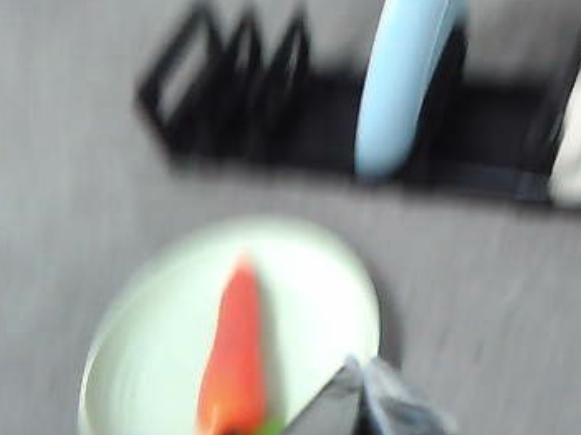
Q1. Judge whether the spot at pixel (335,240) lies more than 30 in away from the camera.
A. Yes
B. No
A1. B. No

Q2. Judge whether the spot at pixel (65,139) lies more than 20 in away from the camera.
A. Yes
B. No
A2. A. Yes

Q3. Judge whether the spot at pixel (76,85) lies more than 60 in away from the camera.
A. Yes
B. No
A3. B. No

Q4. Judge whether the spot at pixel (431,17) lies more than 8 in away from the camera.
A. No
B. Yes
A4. B. Yes

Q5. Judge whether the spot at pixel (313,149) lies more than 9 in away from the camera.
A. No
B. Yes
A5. B. Yes

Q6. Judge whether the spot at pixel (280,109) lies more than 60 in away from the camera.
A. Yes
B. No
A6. B. No

